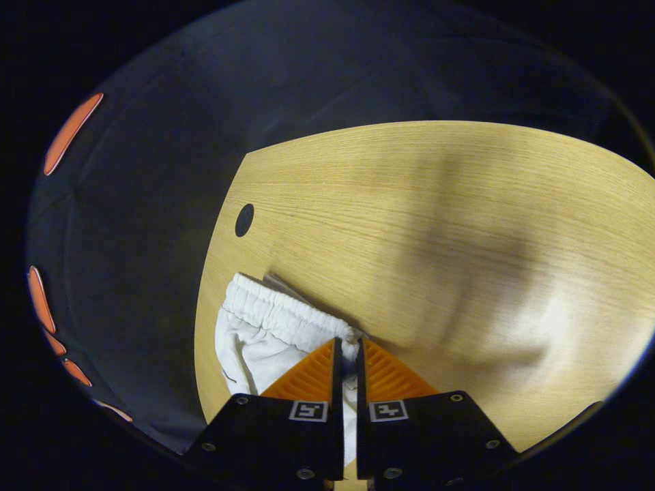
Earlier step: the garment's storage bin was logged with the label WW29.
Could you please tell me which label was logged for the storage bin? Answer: The label WW29.
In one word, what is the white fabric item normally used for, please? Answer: Wearing
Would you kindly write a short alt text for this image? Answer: A gripper with orange fingers holds its tips at a white garment on a wooden table.
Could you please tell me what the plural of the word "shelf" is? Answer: The plural of "shelf" is "shelves".
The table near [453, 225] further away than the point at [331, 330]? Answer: no
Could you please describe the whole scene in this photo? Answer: A gripper with orange fingers and black mounts reaches over a light wood-grain surface, where it meets a white garment with a gathered waistband. A dark round spot sits near one edge of the surface, and the surroundings are mostly dark with a few orange-red shapes on the left.
